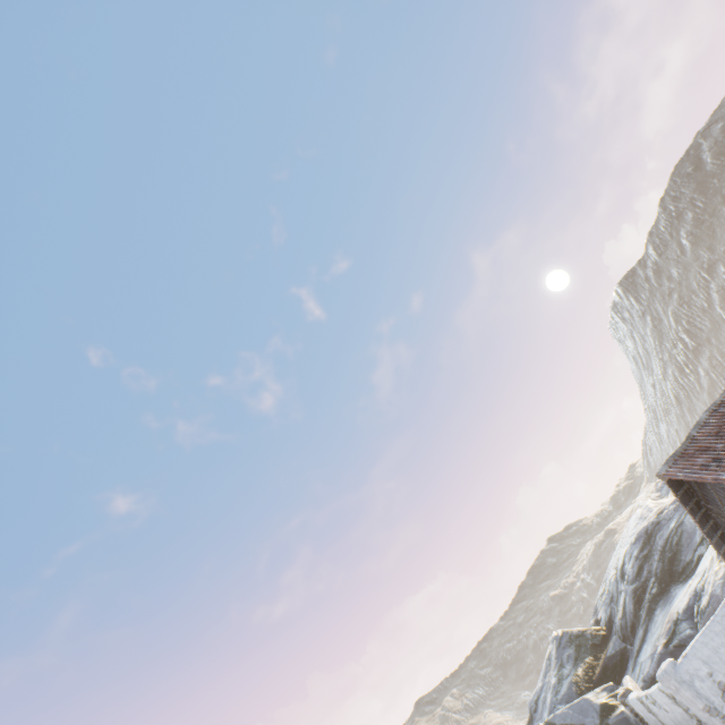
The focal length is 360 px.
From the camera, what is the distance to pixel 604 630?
2572 centimetres

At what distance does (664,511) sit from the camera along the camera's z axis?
2547cm

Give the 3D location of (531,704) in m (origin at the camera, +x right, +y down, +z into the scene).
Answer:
(12.00, 24.20, 25.69)

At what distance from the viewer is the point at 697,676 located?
1128 centimetres

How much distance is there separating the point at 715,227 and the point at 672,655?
97.6m

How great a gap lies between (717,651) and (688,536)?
14364 millimetres

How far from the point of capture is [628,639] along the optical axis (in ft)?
75.2

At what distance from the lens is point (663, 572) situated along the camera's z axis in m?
22.7

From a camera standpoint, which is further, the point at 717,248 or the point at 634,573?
the point at 717,248

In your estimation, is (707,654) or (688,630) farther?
(688,630)

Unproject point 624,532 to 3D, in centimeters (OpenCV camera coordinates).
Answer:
(2150, 1398, 2972)

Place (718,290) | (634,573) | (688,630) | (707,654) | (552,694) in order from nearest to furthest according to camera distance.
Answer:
1. (707,654)
2. (688,630)
3. (552,694)
4. (634,573)
5. (718,290)

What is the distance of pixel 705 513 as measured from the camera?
1213cm

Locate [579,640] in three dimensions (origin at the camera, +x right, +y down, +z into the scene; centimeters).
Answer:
(1493, 1914, 2495)

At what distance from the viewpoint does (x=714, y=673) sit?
36.7ft

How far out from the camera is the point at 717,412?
12.8m

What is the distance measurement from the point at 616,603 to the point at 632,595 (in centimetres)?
296

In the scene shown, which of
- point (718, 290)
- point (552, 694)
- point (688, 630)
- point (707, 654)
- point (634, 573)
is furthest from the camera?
point (718, 290)

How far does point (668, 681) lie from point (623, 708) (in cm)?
879

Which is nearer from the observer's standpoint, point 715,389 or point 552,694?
point 552,694

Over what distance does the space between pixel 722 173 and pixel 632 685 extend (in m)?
104

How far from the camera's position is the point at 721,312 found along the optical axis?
7694 cm

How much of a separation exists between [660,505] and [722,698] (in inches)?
753
